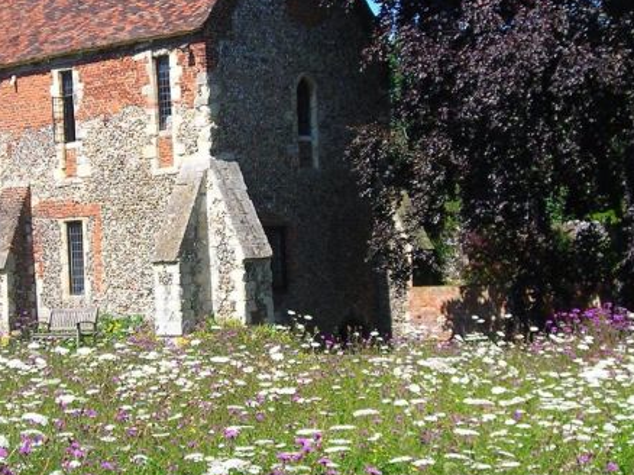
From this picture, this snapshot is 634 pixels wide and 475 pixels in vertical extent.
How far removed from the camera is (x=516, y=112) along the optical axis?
17.2 metres

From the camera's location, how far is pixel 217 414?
8.86 meters

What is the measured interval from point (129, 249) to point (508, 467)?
15.3m

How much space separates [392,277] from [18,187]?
26.9 feet

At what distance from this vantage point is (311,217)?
74.5ft

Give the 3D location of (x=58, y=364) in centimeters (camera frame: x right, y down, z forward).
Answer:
(-253, 125, 1068)

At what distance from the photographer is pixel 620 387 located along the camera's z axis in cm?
979

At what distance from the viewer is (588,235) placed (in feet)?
66.2

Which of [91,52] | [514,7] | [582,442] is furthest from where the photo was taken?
[91,52]

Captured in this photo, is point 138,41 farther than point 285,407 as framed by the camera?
Yes

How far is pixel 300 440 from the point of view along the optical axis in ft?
25.6

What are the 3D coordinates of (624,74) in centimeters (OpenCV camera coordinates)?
(448, -242, 1680)

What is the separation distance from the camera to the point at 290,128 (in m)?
22.2

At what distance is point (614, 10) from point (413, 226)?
5.25 meters

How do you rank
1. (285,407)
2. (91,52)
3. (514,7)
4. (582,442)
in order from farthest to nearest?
1. (91,52)
2. (514,7)
3. (285,407)
4. (582,442)

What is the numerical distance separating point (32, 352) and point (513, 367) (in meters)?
4.93

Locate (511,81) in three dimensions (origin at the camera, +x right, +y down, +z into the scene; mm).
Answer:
(2855, -2322, 16708)

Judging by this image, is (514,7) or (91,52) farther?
(91,52)

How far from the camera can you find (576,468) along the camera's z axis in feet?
23.5

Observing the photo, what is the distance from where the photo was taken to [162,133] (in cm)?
2089

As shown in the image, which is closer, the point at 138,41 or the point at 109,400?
the point at 109,400

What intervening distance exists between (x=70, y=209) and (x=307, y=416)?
14.2 meters

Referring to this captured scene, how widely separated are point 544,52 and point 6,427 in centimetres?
1153
